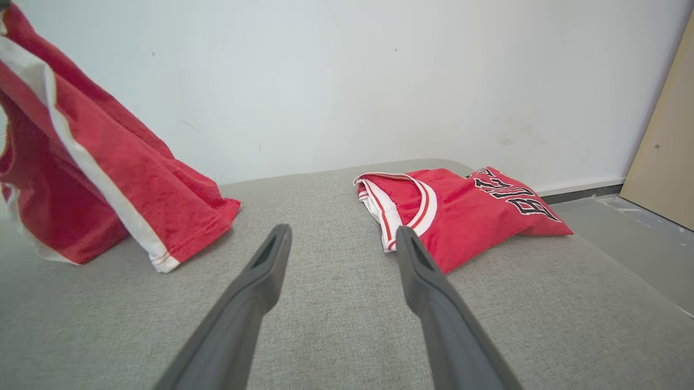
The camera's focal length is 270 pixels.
The spot at (628, 167) or the spot at (388, 207): which one is farther away from the camera?

spot at (628, 167)

How far back from the lens is the spot at (231, 32) in cm? Number only.

57.3

Range to the spot at (297, 119) in cm? Number only.

67.2

From where this photo was taken, how far away is the spot at (501, 312) in cm? Number only.

20.6

